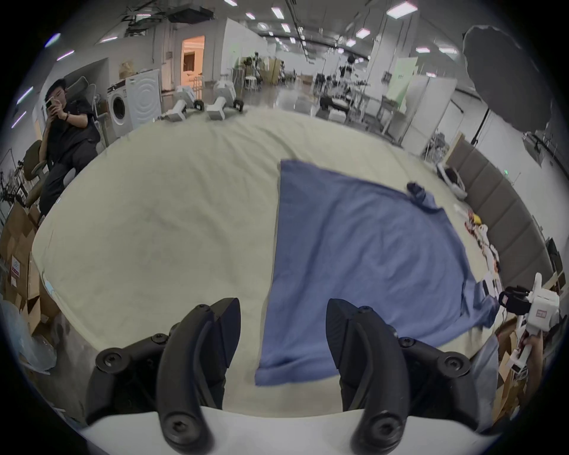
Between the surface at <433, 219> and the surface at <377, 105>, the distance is 198 in.
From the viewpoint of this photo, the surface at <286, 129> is 24 in away.
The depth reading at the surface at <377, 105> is 135 in.
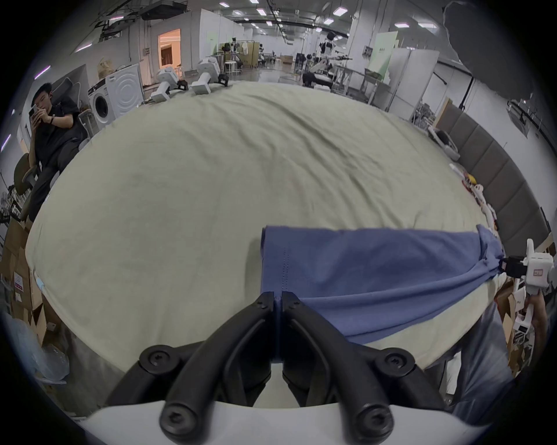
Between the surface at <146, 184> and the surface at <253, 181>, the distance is 7 in.
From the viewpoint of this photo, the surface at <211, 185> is 8 in away.
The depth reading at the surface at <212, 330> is 5 in.
